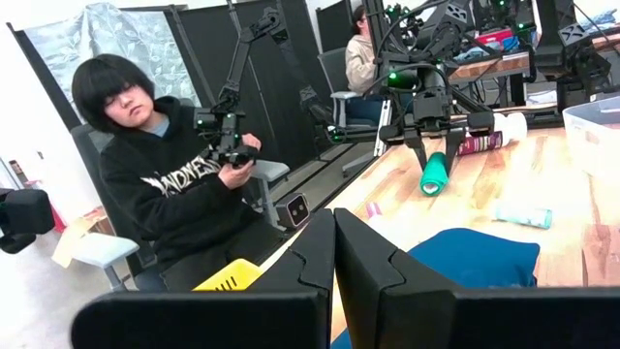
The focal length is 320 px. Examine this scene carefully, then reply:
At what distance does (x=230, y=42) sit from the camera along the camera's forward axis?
9.135ft

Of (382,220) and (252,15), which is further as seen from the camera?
(252,15)

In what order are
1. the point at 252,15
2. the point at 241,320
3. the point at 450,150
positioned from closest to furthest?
the point at 241,320 < the point at 450,150 < the point at 252,15

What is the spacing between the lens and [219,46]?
270.6cm

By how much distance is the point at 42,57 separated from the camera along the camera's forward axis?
1.85 metres

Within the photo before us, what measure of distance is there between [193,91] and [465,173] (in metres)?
2.33

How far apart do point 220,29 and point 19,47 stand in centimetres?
138.6

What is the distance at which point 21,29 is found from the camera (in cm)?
178.0

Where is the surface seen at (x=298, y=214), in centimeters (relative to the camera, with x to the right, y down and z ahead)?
(-1.6, 7.0, 53.3)

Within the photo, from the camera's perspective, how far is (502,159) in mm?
565

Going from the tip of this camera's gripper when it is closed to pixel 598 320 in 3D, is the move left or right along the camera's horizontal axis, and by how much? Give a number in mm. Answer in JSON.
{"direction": "right", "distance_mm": 22}

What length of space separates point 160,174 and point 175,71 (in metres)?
1.81

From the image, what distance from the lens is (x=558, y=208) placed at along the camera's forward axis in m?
0.39

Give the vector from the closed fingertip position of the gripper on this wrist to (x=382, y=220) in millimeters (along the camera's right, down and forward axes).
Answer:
(105, 55, 381)

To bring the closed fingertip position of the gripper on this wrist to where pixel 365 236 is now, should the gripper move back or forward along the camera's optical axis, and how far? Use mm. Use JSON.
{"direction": "back", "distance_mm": 27}

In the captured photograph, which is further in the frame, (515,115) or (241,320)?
(515,115)

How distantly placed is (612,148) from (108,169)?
95.5 centimetres

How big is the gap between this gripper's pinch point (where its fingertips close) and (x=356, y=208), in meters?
0.45

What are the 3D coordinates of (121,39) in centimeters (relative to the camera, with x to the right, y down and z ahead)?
(-122.5, -87.9, 204.4)

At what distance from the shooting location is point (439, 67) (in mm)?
534

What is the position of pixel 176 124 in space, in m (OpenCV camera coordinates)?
(-0.353, -0.130, 0.842)

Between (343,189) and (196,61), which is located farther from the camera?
(196,61)

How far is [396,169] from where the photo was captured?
2.157ft

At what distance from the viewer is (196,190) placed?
2.689 feet

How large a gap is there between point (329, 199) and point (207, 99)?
2282mm

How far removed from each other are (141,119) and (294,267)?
85.2cm

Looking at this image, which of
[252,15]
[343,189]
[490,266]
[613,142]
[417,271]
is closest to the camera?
[417,271]
